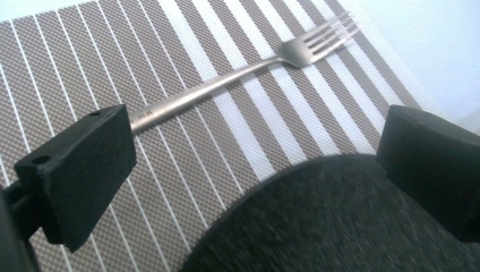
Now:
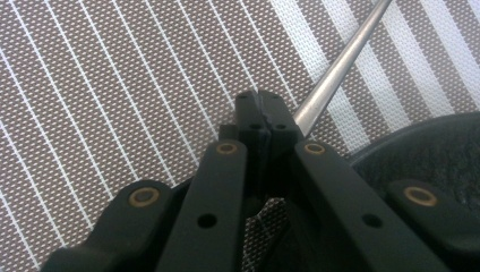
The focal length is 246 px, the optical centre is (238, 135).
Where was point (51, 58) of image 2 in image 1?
[27, 117]
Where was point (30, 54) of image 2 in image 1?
[9, 115]
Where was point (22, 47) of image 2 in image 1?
[4, 109]
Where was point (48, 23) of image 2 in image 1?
[30, 92]
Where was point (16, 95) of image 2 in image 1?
out of view
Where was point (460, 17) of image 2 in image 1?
[341, 95]
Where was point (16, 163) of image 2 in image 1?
out of view
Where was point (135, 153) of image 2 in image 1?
hidden
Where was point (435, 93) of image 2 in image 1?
[330, 146]
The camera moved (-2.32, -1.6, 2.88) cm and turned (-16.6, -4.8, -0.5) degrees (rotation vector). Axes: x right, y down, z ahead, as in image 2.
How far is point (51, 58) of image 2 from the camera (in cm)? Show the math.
Same point in image 1: (27, 117)
Lens distortion: small
Corrected for the turn = (27, 117) rotated by (16.6, 4.8, 0.5) degrees = (49, 44)
Disparity in y = 44 - 58 = -14 px
Pixels from centre = 44 - 135 = -91 px
Depth = (focal length * move down - pixels from centre * move ahead) / disparity = (246 * (-1.6) - (-91) * 2.88) / (-14) = (-393.6 - (-262.08)) / (-14) = -131.52 / (-14) = 9.4 cm
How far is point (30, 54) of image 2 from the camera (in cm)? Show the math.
Same point in image 1: (9, 115)
Lens distortion: small
Corrected for the turn = (9, 115) rotated by (16.6, 4.8, 0.5) degrees = (32, 42)
Disparity in y = 42 - 54 = -12 px
Pixels from centre = 42 - 135 = -93 px
Depth = (focal length * move down - pixels from centre * move ahead) / disparity = (246 * (-1.6) - (-93) * 2.88) / (-12) = (-393.6 - (-267.84)) / (-12) = -125.76 / (-12) = 10.5 cm
